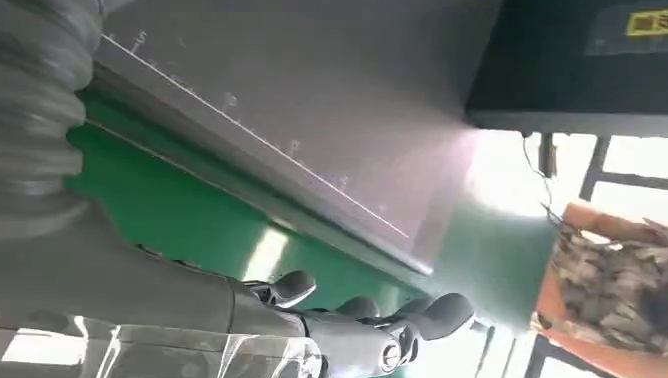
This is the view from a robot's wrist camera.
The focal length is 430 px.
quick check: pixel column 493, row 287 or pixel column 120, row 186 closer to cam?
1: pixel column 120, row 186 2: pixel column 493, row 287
1
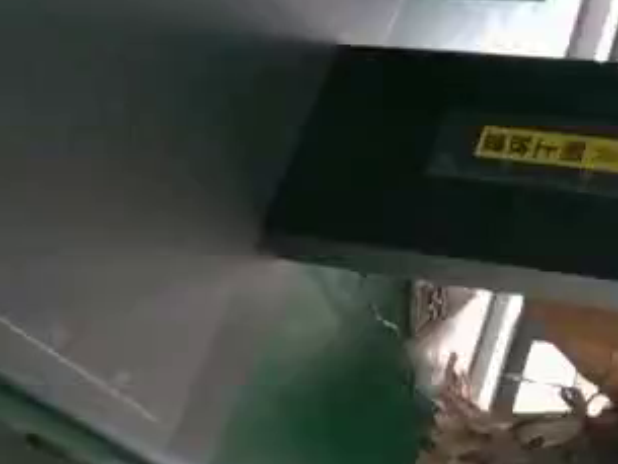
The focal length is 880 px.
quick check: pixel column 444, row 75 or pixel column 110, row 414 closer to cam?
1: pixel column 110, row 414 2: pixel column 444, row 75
1
